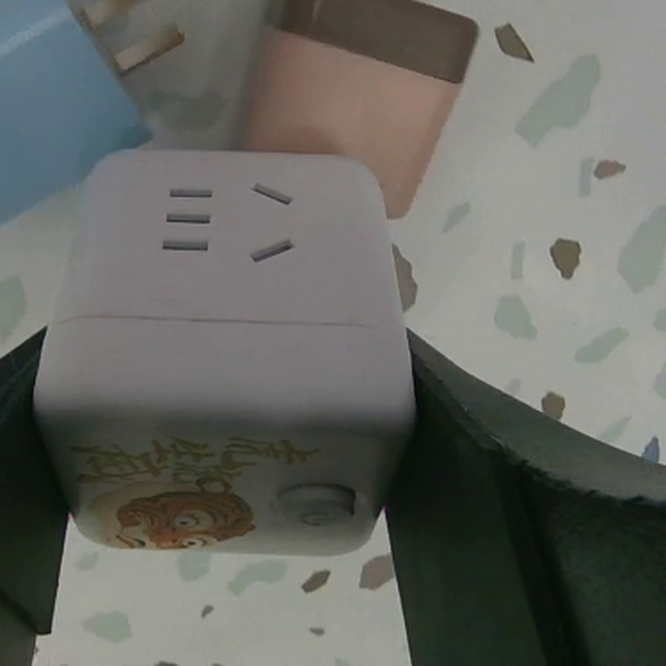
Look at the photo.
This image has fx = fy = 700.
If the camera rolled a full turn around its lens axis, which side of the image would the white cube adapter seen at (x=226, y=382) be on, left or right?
left

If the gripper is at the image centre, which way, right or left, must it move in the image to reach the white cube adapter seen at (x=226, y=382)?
left

